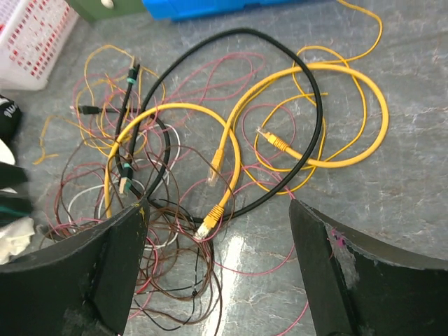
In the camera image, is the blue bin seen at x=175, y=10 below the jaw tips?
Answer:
No.
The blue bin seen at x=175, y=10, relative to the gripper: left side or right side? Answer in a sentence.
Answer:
The blue bin seen at x=175, y=10 lies to the gripper's left.
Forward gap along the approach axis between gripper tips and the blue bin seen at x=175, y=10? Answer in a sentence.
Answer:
In the gripper's forward direction, the gap from the tips to the blue bin seen at x=175, y=10 measures 36 centimetres.
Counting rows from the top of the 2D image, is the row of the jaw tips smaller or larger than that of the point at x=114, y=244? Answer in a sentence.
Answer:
The row number is smaller for the jaw tips.
